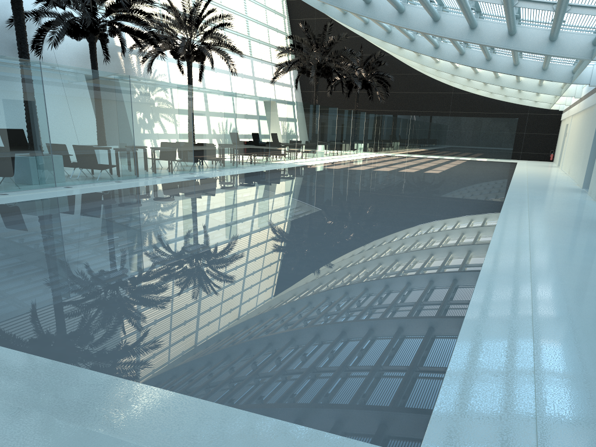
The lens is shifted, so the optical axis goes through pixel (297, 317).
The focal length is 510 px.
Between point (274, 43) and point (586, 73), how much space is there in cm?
2452

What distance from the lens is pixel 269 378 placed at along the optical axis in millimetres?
3321

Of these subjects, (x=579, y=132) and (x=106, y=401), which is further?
(x=579, y=132)

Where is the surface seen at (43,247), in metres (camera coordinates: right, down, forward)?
(-3.24, -0.90, 6.46)

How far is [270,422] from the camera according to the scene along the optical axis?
2.82 meters

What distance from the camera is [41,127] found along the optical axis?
36.8ft

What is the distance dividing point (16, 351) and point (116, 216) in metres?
5.74

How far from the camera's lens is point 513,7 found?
9.98 m

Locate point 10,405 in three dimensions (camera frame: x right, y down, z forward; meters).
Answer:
(-1.59, 0.49, 2.81)

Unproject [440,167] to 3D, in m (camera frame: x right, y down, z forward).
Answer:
(6.91, -7.28, 24.64)

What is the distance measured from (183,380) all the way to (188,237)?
4505 mm

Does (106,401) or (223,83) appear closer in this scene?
(106,401)

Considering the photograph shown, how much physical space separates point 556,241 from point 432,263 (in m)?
2.78

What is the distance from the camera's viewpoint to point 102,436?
2.57 meters

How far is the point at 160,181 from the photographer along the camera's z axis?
14.2 metres

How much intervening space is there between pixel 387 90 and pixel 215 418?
128 ft

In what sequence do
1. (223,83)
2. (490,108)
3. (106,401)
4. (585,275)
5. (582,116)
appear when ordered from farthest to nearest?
(490,108) > (223,83) > (582,116) > (585,275) > (106,401)

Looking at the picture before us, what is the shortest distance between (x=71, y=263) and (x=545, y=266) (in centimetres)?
568

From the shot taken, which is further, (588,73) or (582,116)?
(582,116)

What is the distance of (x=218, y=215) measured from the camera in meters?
9.31

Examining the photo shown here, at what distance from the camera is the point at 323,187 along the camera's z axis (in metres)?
14.5

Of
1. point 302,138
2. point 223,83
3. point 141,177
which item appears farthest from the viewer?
point 223,83

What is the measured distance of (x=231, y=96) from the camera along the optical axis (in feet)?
59.4
